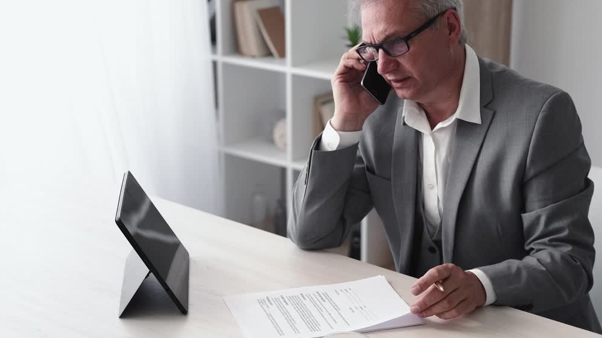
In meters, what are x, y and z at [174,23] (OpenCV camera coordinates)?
(-0.55, -0.63, 3.41)

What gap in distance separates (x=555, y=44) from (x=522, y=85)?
137cm

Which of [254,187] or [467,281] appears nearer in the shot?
[467,281]

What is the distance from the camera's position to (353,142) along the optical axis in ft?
6.12

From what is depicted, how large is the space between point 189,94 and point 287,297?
6.92 ft

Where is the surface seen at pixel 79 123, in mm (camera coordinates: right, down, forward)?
(-874, -181, 3085)

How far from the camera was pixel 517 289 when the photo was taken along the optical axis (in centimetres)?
153

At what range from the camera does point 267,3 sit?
11.7ft

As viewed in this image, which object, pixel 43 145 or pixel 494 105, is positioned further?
pixel 43 145

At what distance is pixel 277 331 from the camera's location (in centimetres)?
142

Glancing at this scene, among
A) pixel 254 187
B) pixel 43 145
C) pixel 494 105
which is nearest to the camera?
pixel 494 105

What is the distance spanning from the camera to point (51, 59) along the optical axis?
2949mm

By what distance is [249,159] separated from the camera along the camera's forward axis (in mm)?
3846

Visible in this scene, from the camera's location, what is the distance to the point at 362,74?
1940 mm

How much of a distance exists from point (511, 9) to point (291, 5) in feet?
2.78

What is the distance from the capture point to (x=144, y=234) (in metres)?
1.56

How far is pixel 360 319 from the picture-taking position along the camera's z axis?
1.46 meters

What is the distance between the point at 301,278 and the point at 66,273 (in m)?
0.50

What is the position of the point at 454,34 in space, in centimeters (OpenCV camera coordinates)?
(34, -30, 177)

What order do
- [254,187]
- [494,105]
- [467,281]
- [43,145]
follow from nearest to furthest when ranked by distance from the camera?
[467,281] → [494,105] → [43,145] → [254,187]

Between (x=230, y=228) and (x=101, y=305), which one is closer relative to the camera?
(x=101, y=305)

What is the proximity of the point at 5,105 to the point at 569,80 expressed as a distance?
2.10 m

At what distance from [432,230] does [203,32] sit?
6.42 ft
